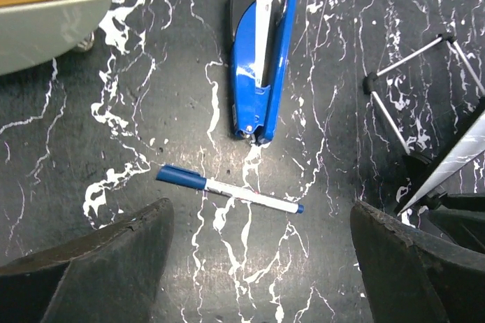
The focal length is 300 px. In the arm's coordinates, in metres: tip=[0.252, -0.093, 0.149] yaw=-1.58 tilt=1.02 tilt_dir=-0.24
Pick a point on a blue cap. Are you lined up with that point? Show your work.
Blue cap: at (175, 175)
Going straight down, the gripper lands at: (210, 203)
Error right in the image ≈ -0.032 m
Error up in the image ≈ 0.025 m
Image right, in the arm's axes = (cos(yaw), sin(yaw)) = (cos(-1.58), sin(-1.58)) = (-0.009, -1.000)
Image up, in the arm's axes = (-sin(yaw), cos(yaw)) = (1.000, -0.009)
Move = error right × image right + error up × image up = -0.032 × (-0.009, -1.000) + 0.025 × (1.000, -0.009) = (0.025, 0.032) m
Target = tip + move = (0.252, -0.093) + (0.025, 0.032) = (0.277, -0.061) m
Distance to move = √(0.025² + 0.032²) = 0.041 m
Lined up (within 0.02 m)? 0.041 ≥ 0.02, so no
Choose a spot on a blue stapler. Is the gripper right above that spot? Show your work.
Blue stapler: at (261, 20)
Going straight down, the gripper lands at: (210, 203)
Error right in the image ≈ 0.038 m
Error up in the image ≈ 0.171 m
Image right, in the arm's axes = (cos(yaw), sin(yaw)) = (cos(-1.58), sin(-1.58)) = (-0.009, -1.000)
Image up, in the arm's axes = (-sin(yaw), cos(yaw)) = (1.000, -0.009)
Move = error right × image right + error up × image up = 0.038 × (-0.009, -1.000) + 0.171 × (1.000, -0.009) = (0.171, -0.040) m
Target = tip + move = (0.252, -0.093) + (0.171, -0.040) = (0.423, -0.133) m
Distance to move = √(0.171² + (-0.040)²) = 0.176 m
Lined up (within 0.02 m)? 0.176 ≥ 0.02, so no
